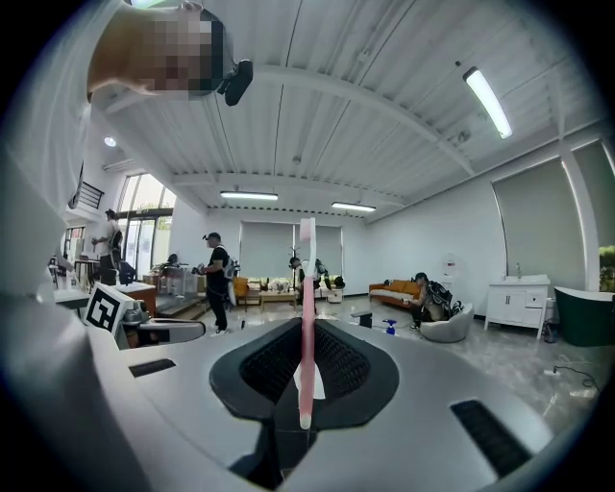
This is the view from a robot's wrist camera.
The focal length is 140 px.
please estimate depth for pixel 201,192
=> 3.049 meters
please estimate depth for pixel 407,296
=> 2.790 meters
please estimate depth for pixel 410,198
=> 3.160 meters
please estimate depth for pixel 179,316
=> 2.094 meters
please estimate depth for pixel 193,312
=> 2.457 meters
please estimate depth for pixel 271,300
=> 3.495 meters
